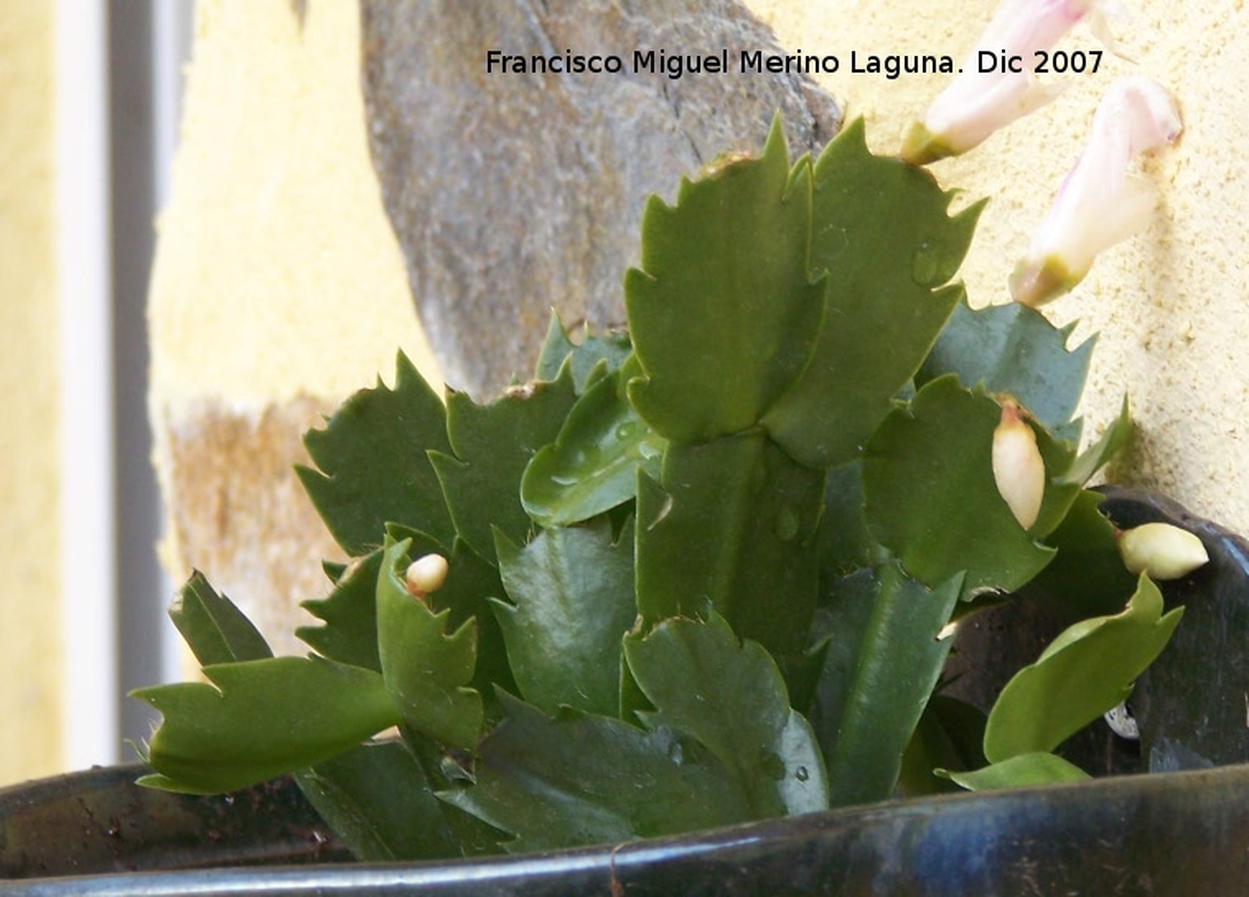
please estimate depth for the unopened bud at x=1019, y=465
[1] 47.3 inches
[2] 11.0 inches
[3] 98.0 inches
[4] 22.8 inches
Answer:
[2] 11.0 inches
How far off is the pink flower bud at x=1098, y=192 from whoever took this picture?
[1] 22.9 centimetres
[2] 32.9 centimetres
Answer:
[2] 32.9 centimetres
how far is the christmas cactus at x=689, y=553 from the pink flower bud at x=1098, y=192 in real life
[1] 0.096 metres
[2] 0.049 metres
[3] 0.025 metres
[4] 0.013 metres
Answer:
[1] 0.096 metres
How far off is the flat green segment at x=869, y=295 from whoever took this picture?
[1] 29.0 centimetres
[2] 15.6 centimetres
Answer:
[1] 29.0 centimetres
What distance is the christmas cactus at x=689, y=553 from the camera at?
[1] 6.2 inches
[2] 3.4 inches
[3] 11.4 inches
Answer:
[3] 11.4 inches
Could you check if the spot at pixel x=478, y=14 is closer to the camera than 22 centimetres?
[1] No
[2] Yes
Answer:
[1] No
